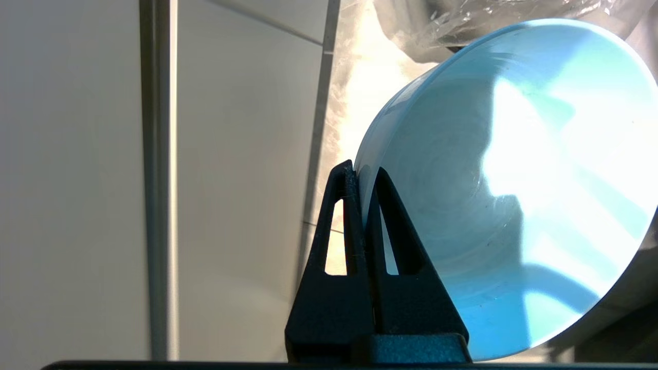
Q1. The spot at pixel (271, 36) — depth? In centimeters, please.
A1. The depth is 40.3 centimeters.

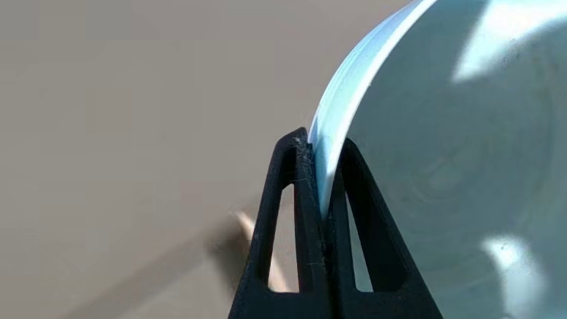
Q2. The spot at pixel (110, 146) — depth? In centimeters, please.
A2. The depth is 24.8 centimeters.

